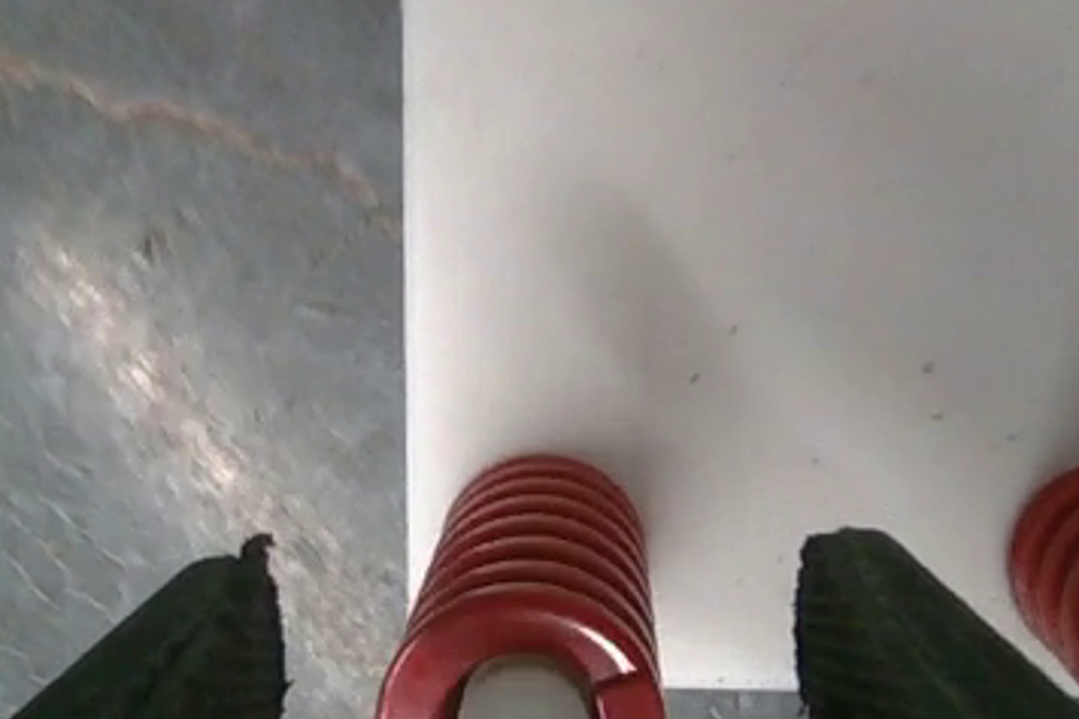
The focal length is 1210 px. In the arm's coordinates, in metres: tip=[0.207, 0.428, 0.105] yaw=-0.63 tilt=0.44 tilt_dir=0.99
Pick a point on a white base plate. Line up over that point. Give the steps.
White base plate: at (841, 83)
Spot straight below the gripper: (509, 431)
Error right in the image ≈ 0.047 m
Error up in the image ≈ 0.049 m
Image right, in the arm's axes = (cos(yaw), sin(yaw)) = (cos(-0.63), sin(-0.63)) = (0.808, -0.589)
Image up, in the arm's axes = (-sin(yaw), cos(yaw)) = (0.589, 0.808)
Move = error right × image right + error up × image up = 0.047 × (0.808, -0.589) + 0.049 × (0.589, 0.808) = (0.067, 0.012) m
New position = tip + move = (0.207, 0.428) + (0.067, 0.012) = (0.274, 0.440) m
Distance to move = √(0.067² + 0.012²) = 0.068 m
Lined up before the move (within 0.02 m)? 0.068 ≥ 0.02, so no
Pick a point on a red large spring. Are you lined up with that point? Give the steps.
Red large spring: at (522, 690)
Spot straight below the gripper: (509, 431)
Error right in the image ≈ 0.003 m
Error up in the image ≈ -0.015 m
Image right, in the arm's axes = (cos(yaw), sin(yaw)) = (cos(-0.63), sin(-0.63)) = (0.808, -0.589)
Image up, in the arm's axes = (-sin(yaw), cos(yaw)) = (0.589, 0.808)
Move = error right × image right + error up × image up = 0.003 × (0.808, -0.589) + (-0.015) × (0.589, 0.808) = (-0.006, -0.014) m
New position = tip + move = (0.207, 0.428) + (-0.006, -0.014) = (0.201, 0.414) m
Distance to move = √((-0.006)² + (-0.014)²) = 0.015 m
Lined up (within 0.02 m)? 0.015 < 0.02, so yes
